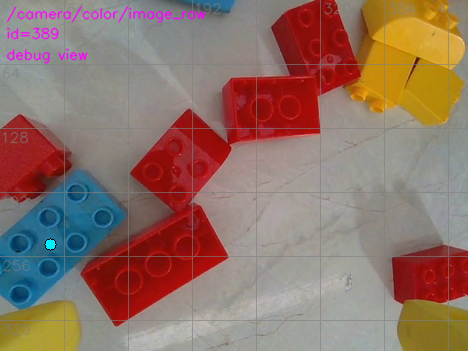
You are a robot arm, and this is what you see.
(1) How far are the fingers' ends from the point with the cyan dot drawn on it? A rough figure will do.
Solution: 10 centimetres from the fingertips.
